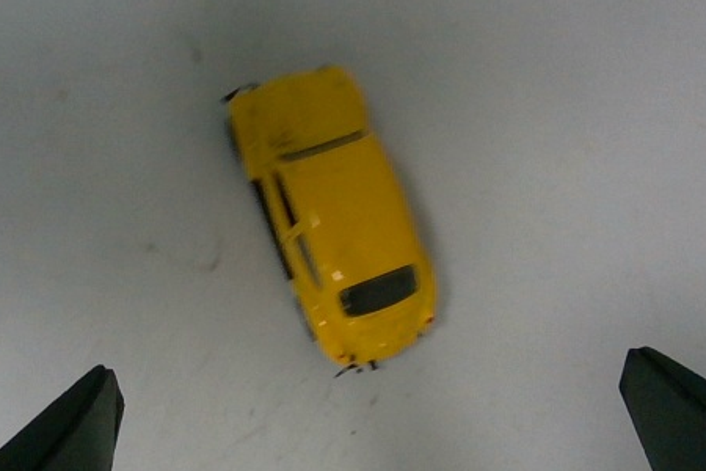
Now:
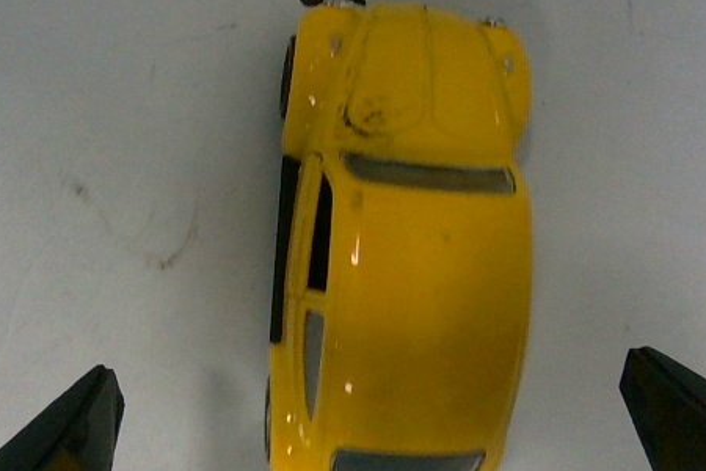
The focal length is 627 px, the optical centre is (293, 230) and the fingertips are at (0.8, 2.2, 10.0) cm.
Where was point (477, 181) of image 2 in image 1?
[348, 139]
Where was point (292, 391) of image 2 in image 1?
[308, 289]
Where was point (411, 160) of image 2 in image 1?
[312, 145]
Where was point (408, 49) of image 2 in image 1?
[288, 96]
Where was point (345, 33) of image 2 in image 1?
[255, 104]
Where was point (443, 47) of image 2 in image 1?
[304, 88]
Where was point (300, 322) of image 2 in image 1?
[295, 246]
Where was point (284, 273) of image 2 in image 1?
[277, 236]
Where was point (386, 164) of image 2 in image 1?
[300, 152]
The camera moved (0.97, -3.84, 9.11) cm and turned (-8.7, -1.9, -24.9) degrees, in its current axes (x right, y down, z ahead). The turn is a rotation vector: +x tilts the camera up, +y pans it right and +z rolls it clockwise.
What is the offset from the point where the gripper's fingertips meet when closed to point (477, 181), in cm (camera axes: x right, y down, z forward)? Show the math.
Match in image 1: (348, 139)
Lens distortion: small
With the camera's turn undone = (348, 139) rotated by (8.7, 1.9, 24.9) degrees = (426, 79)
Disparity in y = 79 − 181 = -102 px
Pixels from centre = 79 − 230 = -151 px
Depth = (focal length × move down − pixels from centre × move ahead) / disparity = (627 × (-3.84) − (-151) × 9.11) / (-102) = (-2407.68 − (-1375.61)) / (-102) = -1032.07 / (-102) = 10.1 cm
Right of the camera = (x − centre x) × depth / focal length = (477 − 293) × 10.1 / 627 = 3.0 cm
Down from the camera = (y − centre y) × depth / focal length = (181 − 230) × 10.1 / 627 = -0.8 cm
From the fingertips = (right, down, depth) − fingertips = (3.0, -0.8, 10.1) − (0.8, 2.2, 10.0) = (2.2, -3.0, 0.1) cm
Between the fingers? no
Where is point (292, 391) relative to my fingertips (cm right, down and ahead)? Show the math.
Match in image 1: (308, 289)
Lens distortion: small
With the camera's turn undone = (308, 289) rotated by (8.7, 1.9, 24.9) degrees = (322, 202)
Disparity in y = 202 − 391 = -189 px
Pixels from centre = 202 − 230 = -28 px
Depth = (focal length × move down − pixels from centre × move ahead) / disparity = (627 × (-3.84) − (-28) × 9.11) / (-189) = (-2407.68 − (-255.08)) / (-189) = -2152.6 / (-189) = 11.4 cm
Right of the camera = (x − centre x) × depth / focal length = (292 − 293) × 11.4 / 627 = 0.0 cm
Down from the camera = (y − centre y) × depth / focal length = (391 − 230) × 11.4 / 627 = 2.9 cm
From the fingertips = (right, down, depth) − fingertips = (0.0, 2.9, 11.4) − (0.8, 2.2, 10.0) = (-0.8, 0.7, 1.4) cm
Between the fingers? maybe
